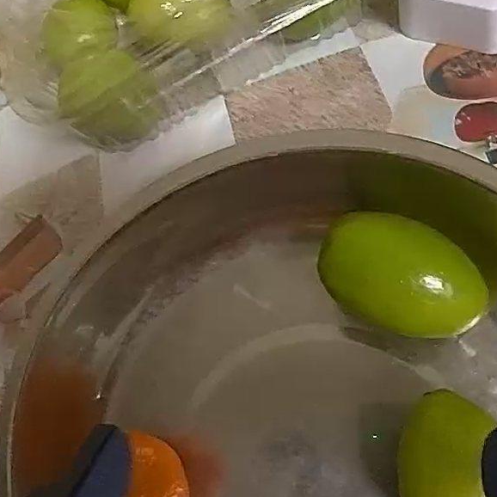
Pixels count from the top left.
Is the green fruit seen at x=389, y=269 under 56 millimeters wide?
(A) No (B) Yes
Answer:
(B) Yes
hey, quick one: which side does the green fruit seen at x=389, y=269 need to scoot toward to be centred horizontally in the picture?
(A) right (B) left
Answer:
(B) left
